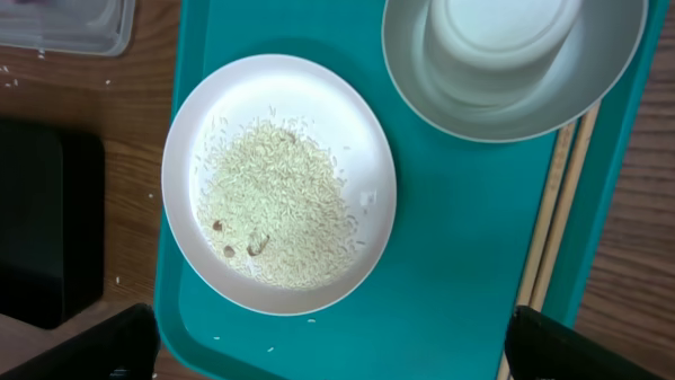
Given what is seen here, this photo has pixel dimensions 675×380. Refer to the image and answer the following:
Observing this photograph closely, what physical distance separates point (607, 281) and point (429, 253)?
107 mm

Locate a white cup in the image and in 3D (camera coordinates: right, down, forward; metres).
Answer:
[497,23], at (0.066, -0.069, 0.151)

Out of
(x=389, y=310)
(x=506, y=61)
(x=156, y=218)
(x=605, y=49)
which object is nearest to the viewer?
(x=506, y=61)

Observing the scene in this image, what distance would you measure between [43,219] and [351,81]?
0.339 metres

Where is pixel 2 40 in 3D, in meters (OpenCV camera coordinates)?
(-0.329, -0.147, 0.350)

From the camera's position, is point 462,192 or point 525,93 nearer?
point 525,93

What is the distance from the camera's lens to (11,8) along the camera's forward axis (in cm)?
32.9

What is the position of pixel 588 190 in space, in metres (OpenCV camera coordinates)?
(0.145, 0.000, 0.213)

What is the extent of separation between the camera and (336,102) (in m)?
0.241

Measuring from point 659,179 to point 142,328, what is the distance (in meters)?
0.269

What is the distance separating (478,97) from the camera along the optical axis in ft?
0.651

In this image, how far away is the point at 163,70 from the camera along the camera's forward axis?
303 mm

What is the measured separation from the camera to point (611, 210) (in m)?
0.222

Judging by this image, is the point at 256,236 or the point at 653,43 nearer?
the point at 653,43

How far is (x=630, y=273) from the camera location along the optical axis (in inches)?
8.77

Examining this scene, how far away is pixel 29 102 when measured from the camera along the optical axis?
0.352 meters

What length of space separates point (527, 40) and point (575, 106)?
0.065 metres

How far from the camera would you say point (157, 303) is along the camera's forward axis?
0.309 meters
